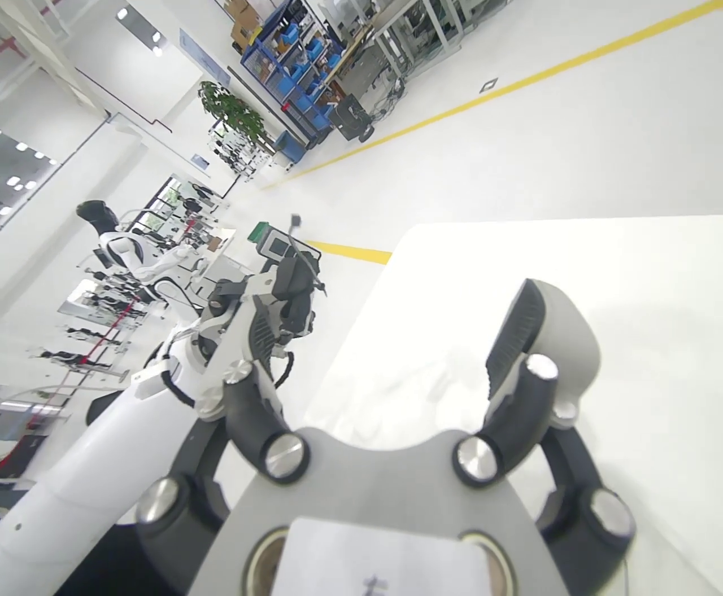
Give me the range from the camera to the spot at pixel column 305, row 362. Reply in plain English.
Estimated at 1.71 m.
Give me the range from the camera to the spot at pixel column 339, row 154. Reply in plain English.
Estimated at 3.69 m.
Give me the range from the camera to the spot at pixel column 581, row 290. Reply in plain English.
Estimated at 0.31 m.
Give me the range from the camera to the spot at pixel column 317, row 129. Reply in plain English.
Estimated at 4.65 m.
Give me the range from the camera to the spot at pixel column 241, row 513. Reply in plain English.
Estimated at 0.05 m.
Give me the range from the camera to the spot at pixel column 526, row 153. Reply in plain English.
Estimated at 1.43 m.
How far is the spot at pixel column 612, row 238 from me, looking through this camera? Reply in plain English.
I'd say 0.31 m.
